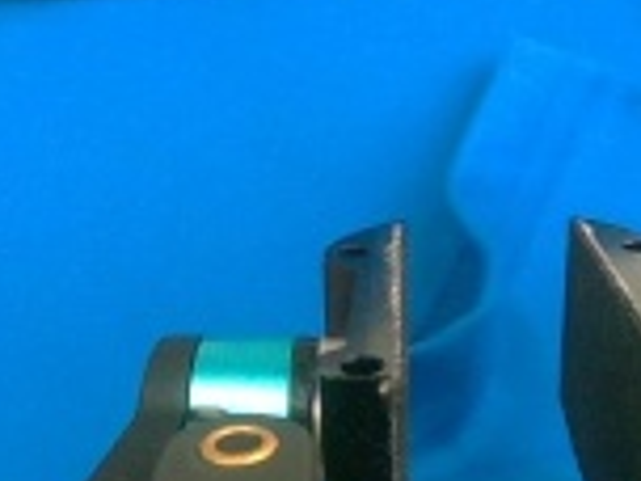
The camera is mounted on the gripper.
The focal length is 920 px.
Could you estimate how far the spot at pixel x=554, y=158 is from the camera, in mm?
About 170 millimetres

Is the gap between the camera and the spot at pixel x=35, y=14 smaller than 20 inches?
Yes

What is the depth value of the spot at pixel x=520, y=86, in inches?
About 7.0 inches

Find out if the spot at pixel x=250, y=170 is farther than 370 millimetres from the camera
No

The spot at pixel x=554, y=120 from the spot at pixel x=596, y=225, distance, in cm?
About 6.5 centimetres

